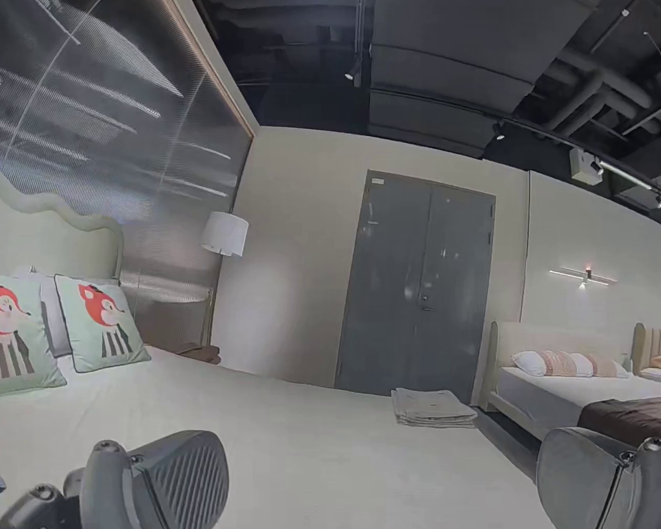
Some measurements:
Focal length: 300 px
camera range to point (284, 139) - 322.7 centimetres.
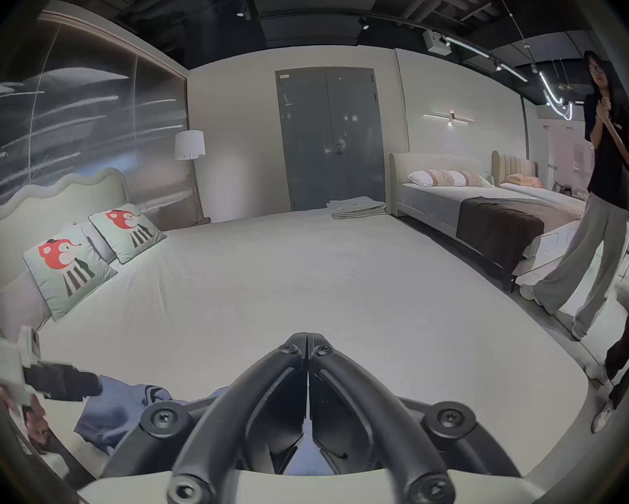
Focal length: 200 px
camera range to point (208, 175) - 259.1 centimetres.
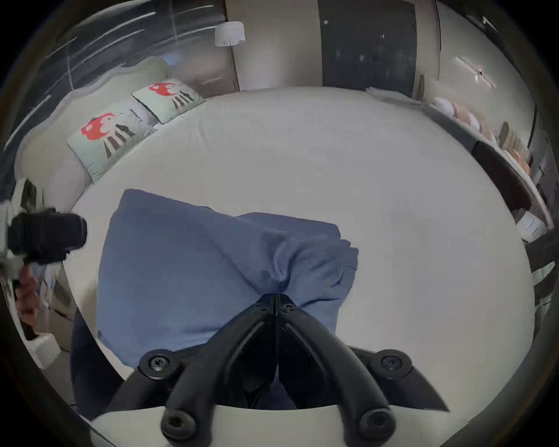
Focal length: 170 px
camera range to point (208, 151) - 31.9 centimetres.
